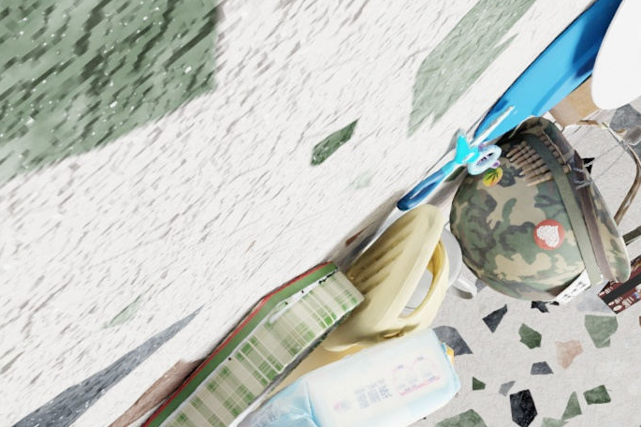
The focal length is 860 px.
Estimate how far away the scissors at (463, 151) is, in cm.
70.6
